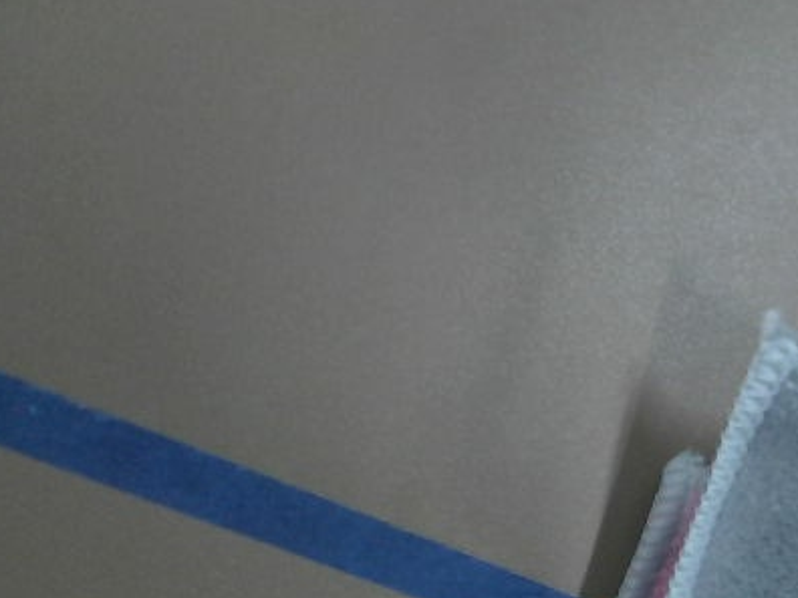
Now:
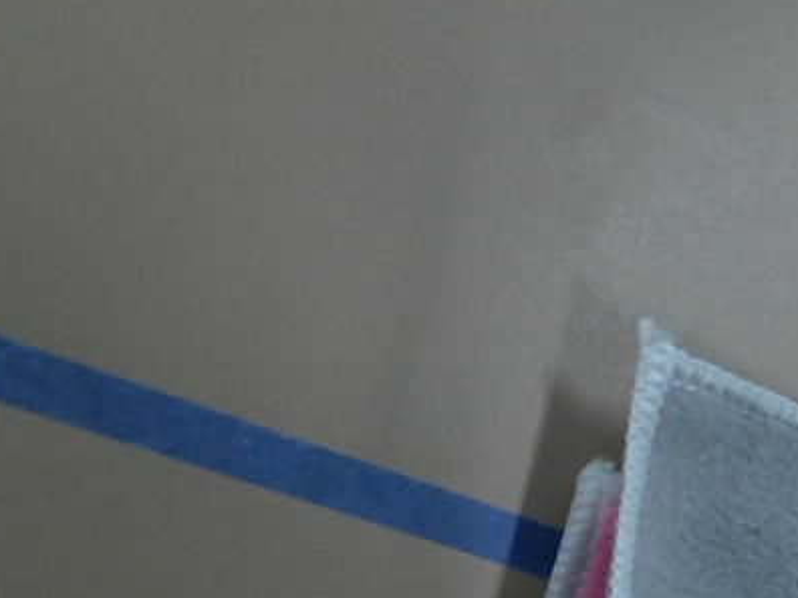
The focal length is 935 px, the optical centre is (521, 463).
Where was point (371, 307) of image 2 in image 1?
[208, 262]
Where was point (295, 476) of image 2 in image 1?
[98, 453]
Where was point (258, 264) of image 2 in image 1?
[71, 203]
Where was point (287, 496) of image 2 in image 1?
[86, 476]
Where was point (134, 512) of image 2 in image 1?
out of view
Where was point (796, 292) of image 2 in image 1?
[728, 282]
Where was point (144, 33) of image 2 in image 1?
out of view
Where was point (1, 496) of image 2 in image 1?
out of view
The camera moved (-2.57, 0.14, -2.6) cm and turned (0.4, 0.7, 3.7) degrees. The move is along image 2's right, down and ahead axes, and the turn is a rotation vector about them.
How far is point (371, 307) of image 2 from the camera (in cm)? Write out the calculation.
Match in image 1: (208, 262)
Lens distortion: small
Without the rotation = (208, 262) rotated by (-0.4, -0.7, -3.7) degrees = (184, 289)
Shift in x = 184 - 371 = -187 px
Pixels from centre = 184 - 521 = -337 px
Depth = (focal length · move right - pixels from centre · move ahead) / shift = (935 · (-2.57) - (-337) · (-2.6)) / (-187) = (-2402.95 - 876.2) / (-187) = -3279.15 / (-187) = 17.5 cm
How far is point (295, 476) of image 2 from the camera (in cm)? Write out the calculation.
Match in image 1: (98, 453)
Lens distortion: small
Without the rotation = (98, 453) rotated by (-0.4, -0.7, -3.7) degrees = (85, 487)
Shift in x = 85 - 295 = -210 px
Pixels from centre = 85 - 521 = -436 px
Depth = (focal length · move right - pixels from centre · move ahead) / shift = (935 · (-2.57) - (-436) · (-2.6)) / (-210) = (-2402.95 - 1133.6) / (-210) = -3536.55 / (-210) = 16.8 cm
